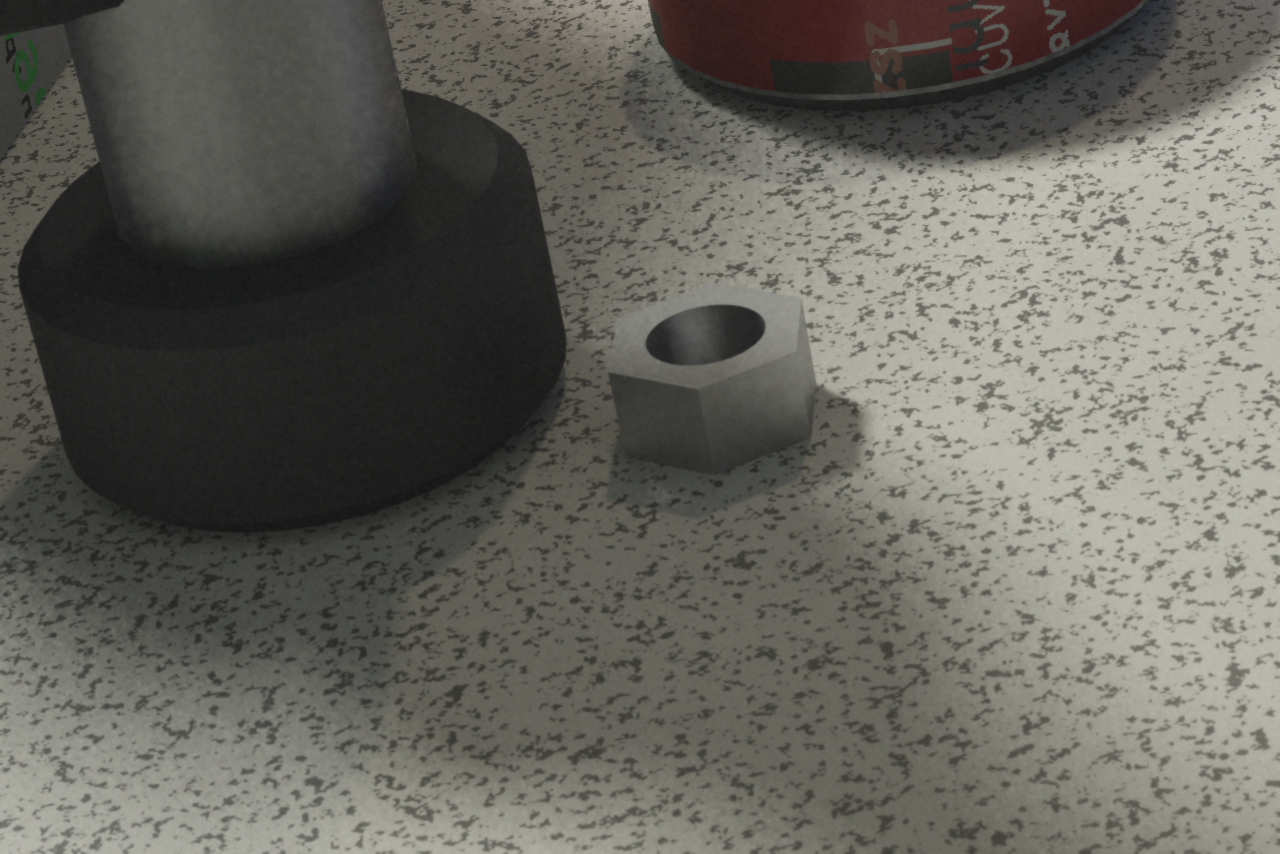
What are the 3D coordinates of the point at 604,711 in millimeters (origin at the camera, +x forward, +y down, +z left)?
(515, 35, 4)

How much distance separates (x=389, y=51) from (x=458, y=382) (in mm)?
46

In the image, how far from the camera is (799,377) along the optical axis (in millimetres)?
559

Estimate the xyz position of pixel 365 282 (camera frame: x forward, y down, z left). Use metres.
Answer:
(0.551, -0.019, 0.036)

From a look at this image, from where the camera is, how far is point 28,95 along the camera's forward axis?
0.698 meters

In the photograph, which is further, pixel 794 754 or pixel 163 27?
pixel 163 27

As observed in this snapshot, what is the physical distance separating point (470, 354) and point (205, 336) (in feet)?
0.120

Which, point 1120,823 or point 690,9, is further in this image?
point 690,9

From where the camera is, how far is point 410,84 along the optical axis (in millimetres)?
685

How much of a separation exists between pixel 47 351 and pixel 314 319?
0.044 meters

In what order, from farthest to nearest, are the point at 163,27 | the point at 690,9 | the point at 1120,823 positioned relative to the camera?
the point at 690,9 → the point at 163,27 → the point at 1120,823

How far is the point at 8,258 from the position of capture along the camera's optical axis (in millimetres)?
655

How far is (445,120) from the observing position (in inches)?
23.14

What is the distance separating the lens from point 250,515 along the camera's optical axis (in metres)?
0.561

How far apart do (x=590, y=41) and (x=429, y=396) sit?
0.471ft

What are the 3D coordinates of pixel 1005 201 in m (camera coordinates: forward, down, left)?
(0.613, -0.033, -0.054)

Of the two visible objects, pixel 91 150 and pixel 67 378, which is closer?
pixel 67 378

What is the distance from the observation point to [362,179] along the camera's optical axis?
1.839 feet

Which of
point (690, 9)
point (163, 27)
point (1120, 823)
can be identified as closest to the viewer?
point (1120, 823)

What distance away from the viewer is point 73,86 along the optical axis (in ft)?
2.323

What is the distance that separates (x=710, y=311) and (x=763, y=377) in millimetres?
20

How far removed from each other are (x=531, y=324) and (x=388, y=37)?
44 mm

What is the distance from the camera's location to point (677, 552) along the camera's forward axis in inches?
21.43
